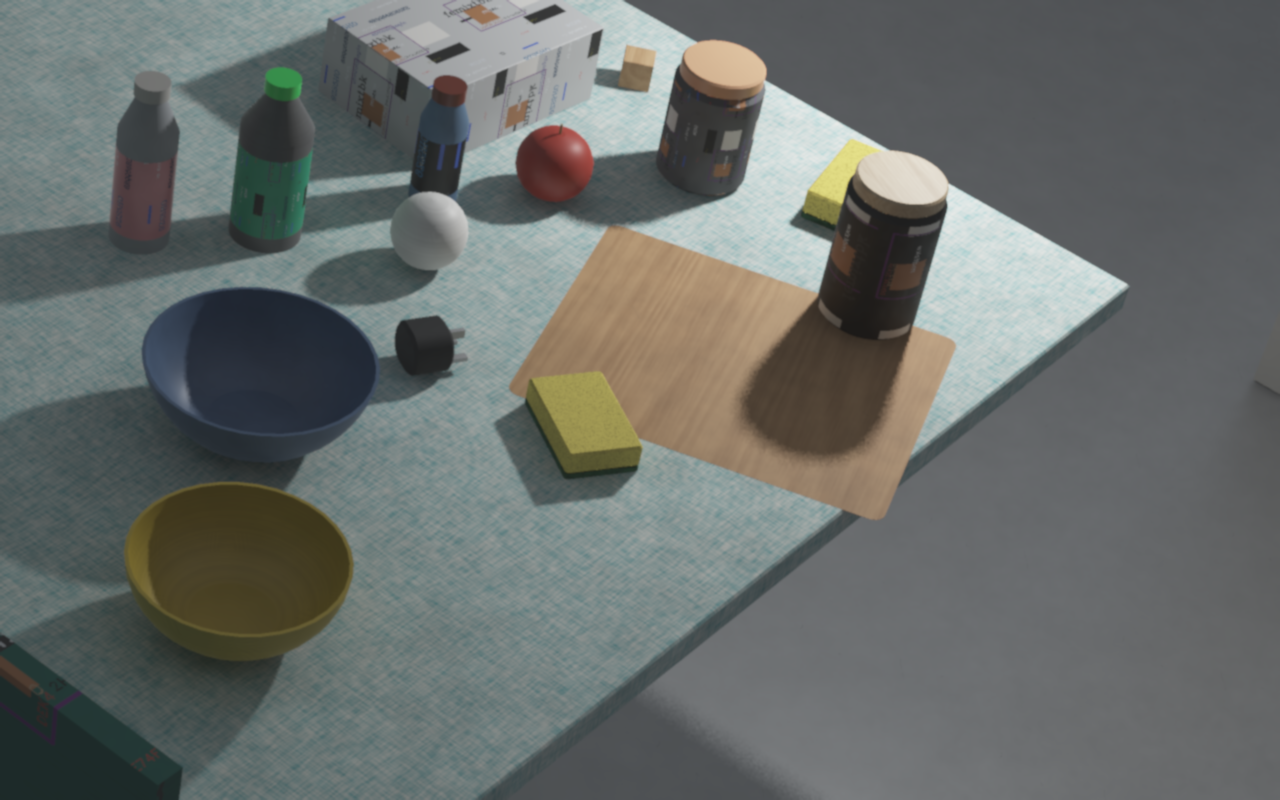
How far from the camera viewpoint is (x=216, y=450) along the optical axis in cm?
232.3

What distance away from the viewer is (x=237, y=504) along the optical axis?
2.257m

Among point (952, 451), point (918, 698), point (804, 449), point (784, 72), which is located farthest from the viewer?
point (784, 72)

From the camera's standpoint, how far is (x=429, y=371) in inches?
97.45

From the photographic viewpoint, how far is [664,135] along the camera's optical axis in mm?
2750

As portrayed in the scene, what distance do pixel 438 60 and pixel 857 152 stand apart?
401 millimetres

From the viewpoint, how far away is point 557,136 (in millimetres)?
2678

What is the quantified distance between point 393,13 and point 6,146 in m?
0.374

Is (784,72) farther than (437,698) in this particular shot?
Yes

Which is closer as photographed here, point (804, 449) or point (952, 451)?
point (804, 449)

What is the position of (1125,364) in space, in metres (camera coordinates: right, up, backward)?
(0.608, 0.044, -3.788)

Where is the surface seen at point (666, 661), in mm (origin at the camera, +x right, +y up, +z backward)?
(20, -198, -2292)

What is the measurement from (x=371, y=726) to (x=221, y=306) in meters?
0.428

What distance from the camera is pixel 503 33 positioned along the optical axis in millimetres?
2764

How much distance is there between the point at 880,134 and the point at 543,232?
1503 millimetres

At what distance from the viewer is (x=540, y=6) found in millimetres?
2812

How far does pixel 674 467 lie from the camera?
8.041 ft

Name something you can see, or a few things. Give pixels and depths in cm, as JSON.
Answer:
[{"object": "box", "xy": [466, 42], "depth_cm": 274.1}, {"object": "bowl", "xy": [259, 371], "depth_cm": 243.6}]
